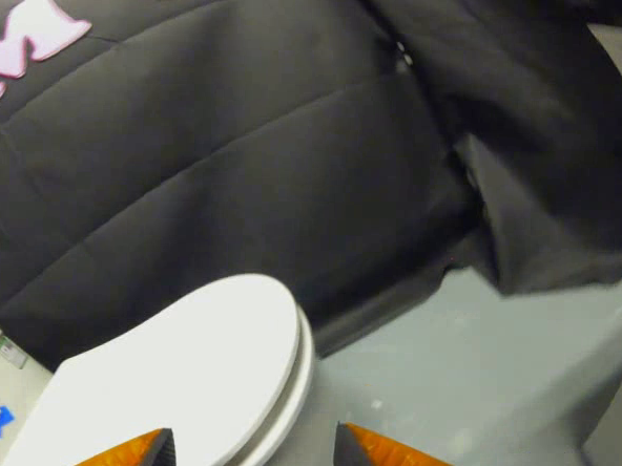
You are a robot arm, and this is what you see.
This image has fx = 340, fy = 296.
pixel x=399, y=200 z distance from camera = 32.5 inches
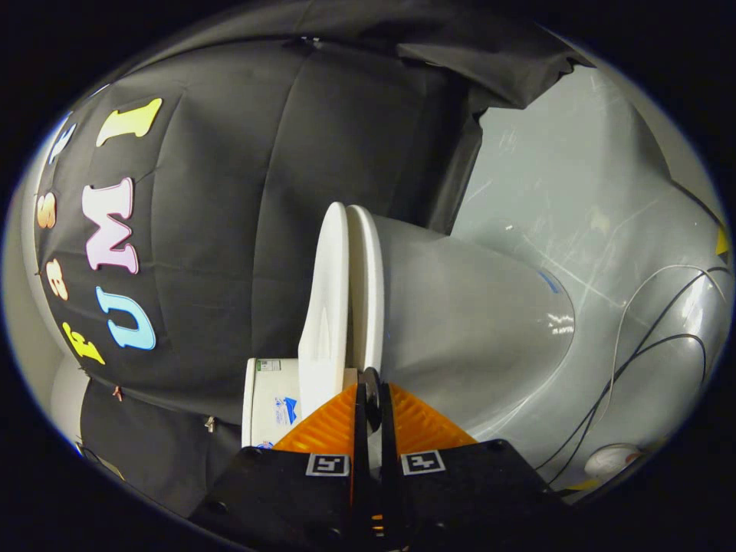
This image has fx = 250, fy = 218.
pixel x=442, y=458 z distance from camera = 2.3 inches
